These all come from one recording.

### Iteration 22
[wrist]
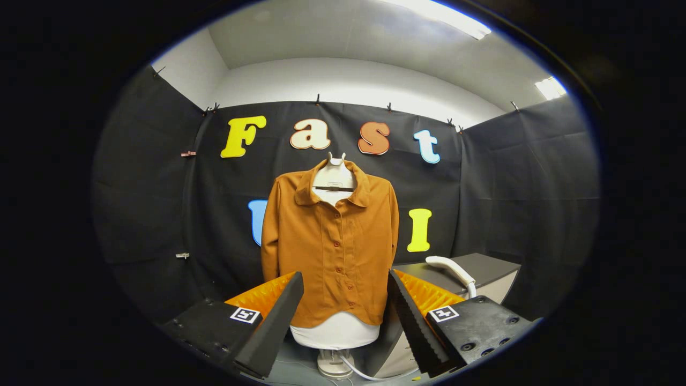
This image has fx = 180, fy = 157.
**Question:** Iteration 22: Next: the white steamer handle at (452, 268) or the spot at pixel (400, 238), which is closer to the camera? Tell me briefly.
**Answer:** Closer: the white steamer handle at (452, 268)


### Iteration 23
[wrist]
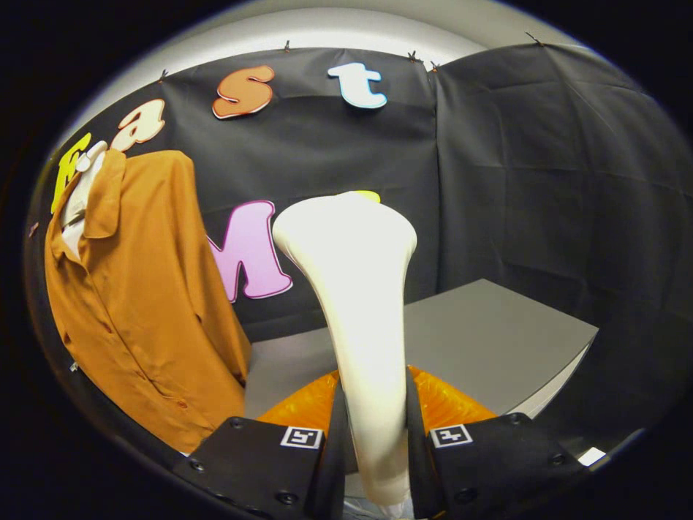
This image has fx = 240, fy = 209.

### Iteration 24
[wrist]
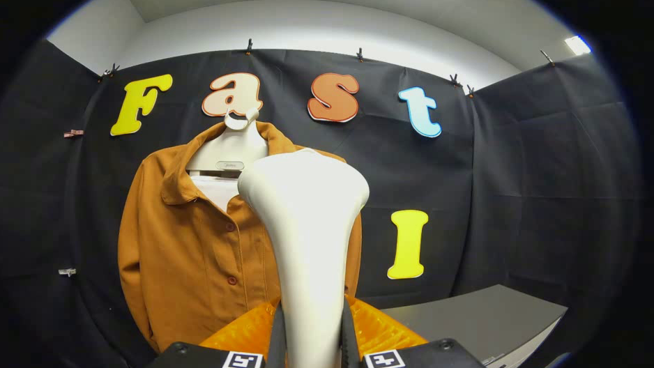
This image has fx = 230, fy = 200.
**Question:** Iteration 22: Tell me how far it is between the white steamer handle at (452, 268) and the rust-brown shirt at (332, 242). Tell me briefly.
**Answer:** Roughly 0.422m.

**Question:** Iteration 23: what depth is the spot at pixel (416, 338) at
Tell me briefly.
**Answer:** Approximately 0.335m.

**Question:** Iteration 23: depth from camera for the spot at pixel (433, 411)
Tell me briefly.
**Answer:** Approximately 0.080m.

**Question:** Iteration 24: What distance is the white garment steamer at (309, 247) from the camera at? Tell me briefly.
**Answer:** About 0.113m.

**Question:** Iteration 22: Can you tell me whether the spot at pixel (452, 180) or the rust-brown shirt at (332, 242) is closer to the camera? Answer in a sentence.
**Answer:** It's the rust-brown shirt at (332, 242).

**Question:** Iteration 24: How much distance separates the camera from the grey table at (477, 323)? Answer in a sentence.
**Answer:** It's roughly 0.305m from the lens.

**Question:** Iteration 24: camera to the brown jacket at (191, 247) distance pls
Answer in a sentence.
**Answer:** That's 0.296m.

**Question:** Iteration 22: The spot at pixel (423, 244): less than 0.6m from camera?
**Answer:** no

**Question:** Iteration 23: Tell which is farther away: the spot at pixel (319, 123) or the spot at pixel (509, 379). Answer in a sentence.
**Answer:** That would be the spot at pixel (319, 123).

